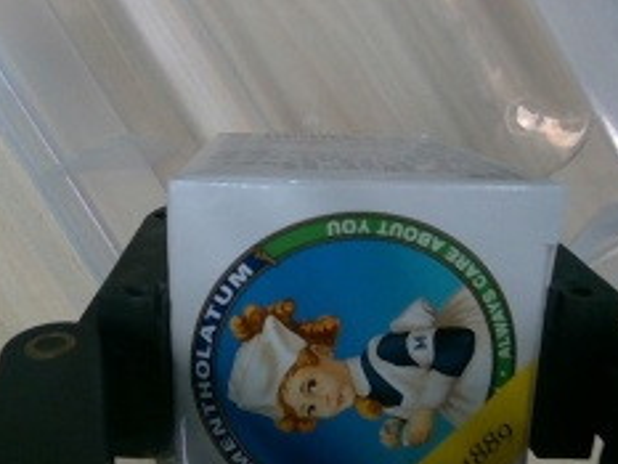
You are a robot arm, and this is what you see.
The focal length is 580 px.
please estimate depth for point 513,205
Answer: I'd estimate 0.07 m.
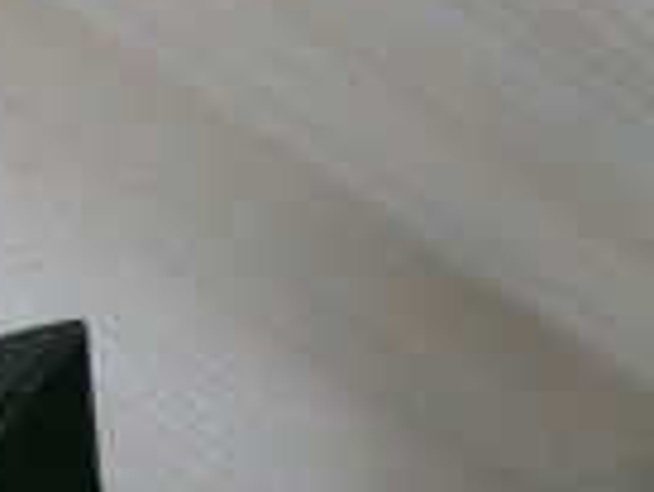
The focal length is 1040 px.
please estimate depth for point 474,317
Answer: I'd estimate 0.18 m.
